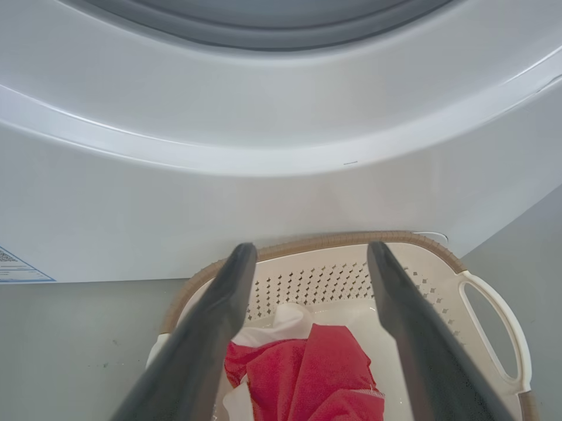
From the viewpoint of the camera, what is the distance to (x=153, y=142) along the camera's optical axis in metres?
0.197

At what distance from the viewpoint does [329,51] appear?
16.7 centimetres

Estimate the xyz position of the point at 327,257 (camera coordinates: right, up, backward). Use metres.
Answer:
(0.048, -0.048, -0.286)

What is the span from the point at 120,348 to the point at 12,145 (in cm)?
25.2

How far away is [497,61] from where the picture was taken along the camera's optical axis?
0.169 m

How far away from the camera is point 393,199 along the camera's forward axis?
9.70 inches

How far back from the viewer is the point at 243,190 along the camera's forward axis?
22.1 cm

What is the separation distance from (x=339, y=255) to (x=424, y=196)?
0.100m

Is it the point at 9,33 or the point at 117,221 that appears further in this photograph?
the point at 117,221

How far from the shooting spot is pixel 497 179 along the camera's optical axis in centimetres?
23.7

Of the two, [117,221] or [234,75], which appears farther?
[117,221]

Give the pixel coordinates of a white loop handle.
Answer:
(517,344)

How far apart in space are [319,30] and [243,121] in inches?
2.89

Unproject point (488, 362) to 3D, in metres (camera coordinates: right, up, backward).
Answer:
(0.189, -0.139, -0.233)

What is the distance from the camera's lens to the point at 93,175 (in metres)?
0.201

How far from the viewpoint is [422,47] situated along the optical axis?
168 mm

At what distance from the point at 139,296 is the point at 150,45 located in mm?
301
